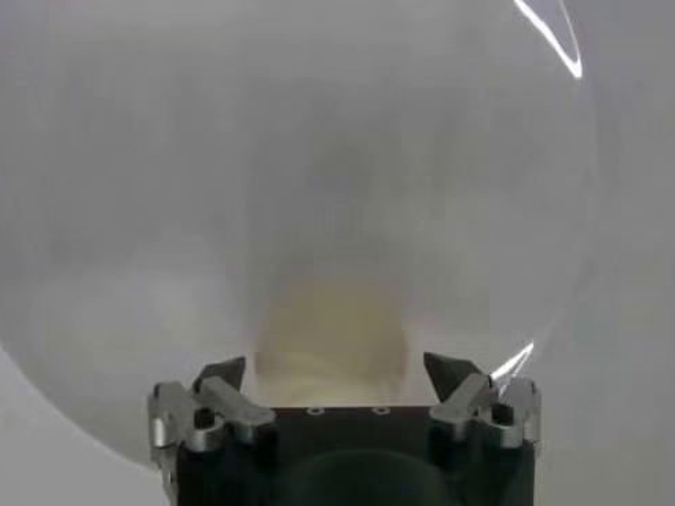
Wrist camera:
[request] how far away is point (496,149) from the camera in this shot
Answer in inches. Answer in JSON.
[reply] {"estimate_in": 10.6}
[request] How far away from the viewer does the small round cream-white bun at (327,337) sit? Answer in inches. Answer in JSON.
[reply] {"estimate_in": 9.8}
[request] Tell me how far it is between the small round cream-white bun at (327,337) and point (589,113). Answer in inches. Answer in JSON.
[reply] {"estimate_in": 8.5}
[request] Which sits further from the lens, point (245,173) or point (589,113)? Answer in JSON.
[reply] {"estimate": "point (589,113)"}
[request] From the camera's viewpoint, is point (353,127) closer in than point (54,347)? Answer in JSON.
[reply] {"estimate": false}
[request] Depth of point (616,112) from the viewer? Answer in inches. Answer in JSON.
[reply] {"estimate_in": 11.9}
